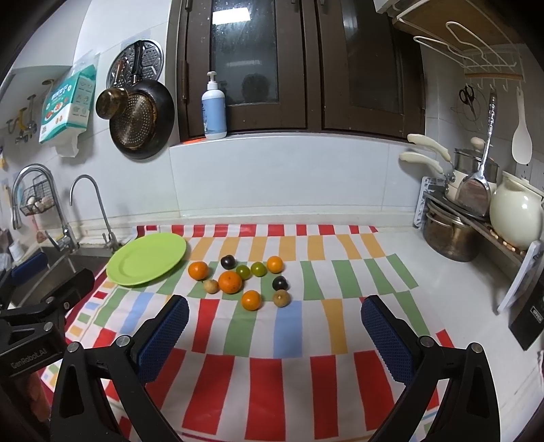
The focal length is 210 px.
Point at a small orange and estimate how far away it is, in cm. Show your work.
Location: (229, 281)
Edges: (222, 290), (238, 274)
Apparent size = √((238 - 222)² + (290 - 274)²) = 23 px
Actual size ≈ 4.0 cm
Distance from the camera = focal length · actual size / apparent size = 210 · 4.0 / 23 = 36.5 cm
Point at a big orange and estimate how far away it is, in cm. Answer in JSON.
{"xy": [250, 300], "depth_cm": 31.4}
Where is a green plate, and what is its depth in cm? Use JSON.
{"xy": [148, 257], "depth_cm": 45.0}
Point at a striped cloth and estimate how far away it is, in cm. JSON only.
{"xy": [301, 370], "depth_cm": 22.4}
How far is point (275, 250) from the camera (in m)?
0.480
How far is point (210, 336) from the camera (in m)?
0.274
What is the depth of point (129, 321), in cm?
27.9
